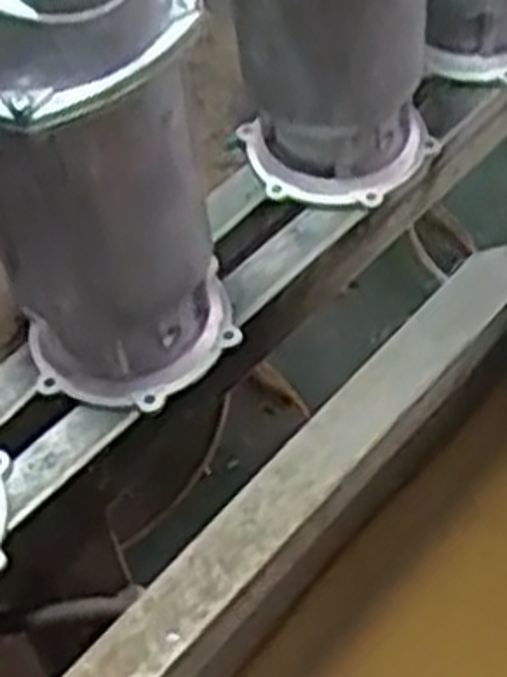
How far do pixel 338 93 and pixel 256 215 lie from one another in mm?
117

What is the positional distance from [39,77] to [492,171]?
62.39 inches

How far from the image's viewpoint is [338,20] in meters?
0.709

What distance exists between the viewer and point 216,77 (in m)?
0.922

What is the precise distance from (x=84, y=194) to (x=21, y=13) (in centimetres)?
10.9

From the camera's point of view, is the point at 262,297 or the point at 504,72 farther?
the point at 504,72

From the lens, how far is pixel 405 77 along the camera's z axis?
0.760 meters

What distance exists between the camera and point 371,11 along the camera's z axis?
2.305ft

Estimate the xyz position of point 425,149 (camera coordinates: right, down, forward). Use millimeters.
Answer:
(123, -134, 840)

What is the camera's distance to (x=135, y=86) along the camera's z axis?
558 mm

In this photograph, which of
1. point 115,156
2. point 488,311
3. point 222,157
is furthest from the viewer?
point 222,157

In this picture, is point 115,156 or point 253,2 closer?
point 115,156

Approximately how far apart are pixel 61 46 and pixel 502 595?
0.488 meters

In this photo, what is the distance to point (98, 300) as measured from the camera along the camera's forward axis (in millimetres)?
674

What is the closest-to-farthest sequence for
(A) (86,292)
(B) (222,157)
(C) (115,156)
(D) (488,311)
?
(C) (115,156) < (A) (86,292) < (D) (488,311) < (B) (222,157)

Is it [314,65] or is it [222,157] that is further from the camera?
[222,157]

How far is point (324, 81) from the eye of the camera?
0.760 meters

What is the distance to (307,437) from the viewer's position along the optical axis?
0.705 m

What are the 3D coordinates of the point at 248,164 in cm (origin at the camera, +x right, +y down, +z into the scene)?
(-0.3, -12.3, 84.7)

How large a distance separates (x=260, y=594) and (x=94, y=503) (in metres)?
0.129

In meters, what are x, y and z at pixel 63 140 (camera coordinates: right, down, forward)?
(-0.088, -0.092, 0.555)

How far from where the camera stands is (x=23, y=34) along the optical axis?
0.519 meters

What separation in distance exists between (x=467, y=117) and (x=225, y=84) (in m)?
0.189
